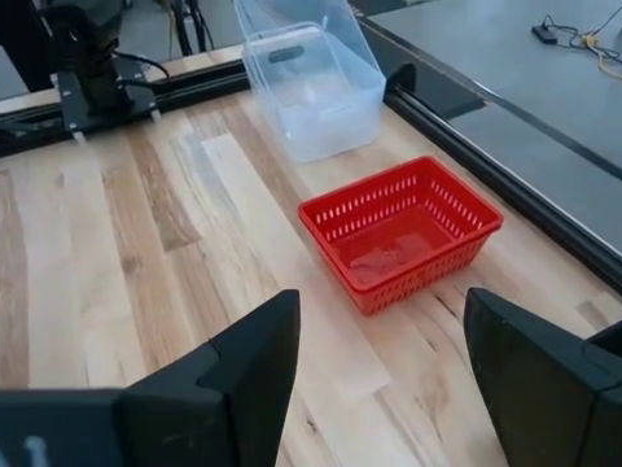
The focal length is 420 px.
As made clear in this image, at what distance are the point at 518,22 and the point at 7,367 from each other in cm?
364.8

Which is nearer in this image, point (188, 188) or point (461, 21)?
point (188, 188)

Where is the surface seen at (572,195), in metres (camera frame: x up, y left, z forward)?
(0.163, -1.112, 1.708)

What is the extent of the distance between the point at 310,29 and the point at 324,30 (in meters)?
0.023

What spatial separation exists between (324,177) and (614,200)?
1696 millimetres

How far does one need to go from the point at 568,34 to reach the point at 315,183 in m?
3.231

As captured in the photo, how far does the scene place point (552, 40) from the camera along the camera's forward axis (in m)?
2.767

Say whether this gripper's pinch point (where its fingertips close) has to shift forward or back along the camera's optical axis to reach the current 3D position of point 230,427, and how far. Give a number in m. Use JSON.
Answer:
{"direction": "back", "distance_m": 0.048}

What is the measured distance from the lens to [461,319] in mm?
366

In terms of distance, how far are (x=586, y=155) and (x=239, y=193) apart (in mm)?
1987

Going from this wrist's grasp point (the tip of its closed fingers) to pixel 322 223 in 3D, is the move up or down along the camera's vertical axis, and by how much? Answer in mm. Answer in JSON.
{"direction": "up", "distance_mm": 29}

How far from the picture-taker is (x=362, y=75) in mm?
574

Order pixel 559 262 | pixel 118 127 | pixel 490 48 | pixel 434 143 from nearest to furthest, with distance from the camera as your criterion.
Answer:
1. pixel 559 262
2. pixel 434 143
3. pixel 118 127
4. pixel 490 48

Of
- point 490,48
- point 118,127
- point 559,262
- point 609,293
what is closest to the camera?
point 609,293

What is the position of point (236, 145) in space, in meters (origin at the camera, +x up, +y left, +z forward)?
(0.119, 0.100, 0.586)

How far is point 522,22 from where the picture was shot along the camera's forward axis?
9.981 ft

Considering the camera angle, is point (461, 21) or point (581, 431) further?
point (461, 21)

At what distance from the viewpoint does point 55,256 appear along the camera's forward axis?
46.8 centimetres

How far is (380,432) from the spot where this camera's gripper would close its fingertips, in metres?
0.238

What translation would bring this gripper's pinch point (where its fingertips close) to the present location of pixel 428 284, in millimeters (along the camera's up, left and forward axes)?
(-29, -92, 285)

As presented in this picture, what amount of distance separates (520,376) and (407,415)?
0.866 feet

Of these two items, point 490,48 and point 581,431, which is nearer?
point 581,431

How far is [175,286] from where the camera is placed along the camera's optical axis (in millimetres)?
423

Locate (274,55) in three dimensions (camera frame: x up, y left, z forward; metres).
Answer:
(0.264, 0.053, 0.634)

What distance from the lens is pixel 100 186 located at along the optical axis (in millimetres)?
550

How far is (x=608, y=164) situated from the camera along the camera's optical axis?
183.5 centimetres

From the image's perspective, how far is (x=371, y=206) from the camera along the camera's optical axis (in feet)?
1.415
